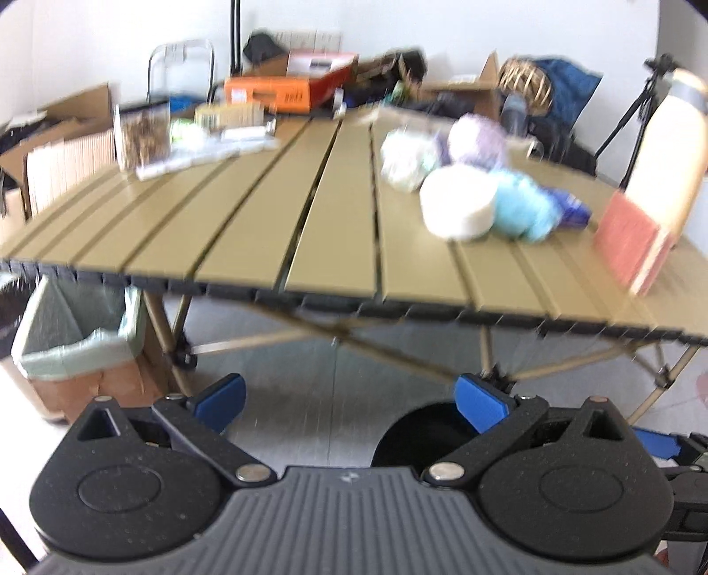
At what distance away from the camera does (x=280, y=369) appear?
740mm

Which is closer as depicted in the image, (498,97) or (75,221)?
(75,221)

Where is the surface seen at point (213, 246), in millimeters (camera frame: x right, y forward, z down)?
(-98, 219, -35)

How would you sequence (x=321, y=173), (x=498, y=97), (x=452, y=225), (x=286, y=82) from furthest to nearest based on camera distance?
(x=498, y=97) > (x=286, y=82) > (x=321, y=173) > (x=452, y=225)

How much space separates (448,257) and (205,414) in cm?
19.3

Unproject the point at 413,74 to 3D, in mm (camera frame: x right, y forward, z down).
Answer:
(192, 852, -688)

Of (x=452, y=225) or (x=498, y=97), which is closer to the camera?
(x=452, y=225)

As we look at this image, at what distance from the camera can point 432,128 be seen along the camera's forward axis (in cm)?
62.1

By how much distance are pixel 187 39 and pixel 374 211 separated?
1.235 metres

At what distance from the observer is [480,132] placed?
281 mm

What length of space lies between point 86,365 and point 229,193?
0.971ft

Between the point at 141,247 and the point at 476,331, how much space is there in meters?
0.856

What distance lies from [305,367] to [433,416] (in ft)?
1.351

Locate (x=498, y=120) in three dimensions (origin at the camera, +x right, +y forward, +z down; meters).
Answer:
(0.382, 0.715, -0.456)

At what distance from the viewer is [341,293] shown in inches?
7.51

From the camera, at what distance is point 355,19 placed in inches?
33.26

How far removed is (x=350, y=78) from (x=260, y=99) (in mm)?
288

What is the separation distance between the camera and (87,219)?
247 mm

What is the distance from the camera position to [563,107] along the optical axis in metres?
0.803

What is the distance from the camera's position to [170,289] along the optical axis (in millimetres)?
188

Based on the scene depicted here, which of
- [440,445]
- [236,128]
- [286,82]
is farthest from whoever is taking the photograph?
[286,82]

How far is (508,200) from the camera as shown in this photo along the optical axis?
0.262m

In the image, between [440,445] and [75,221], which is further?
[440,445]
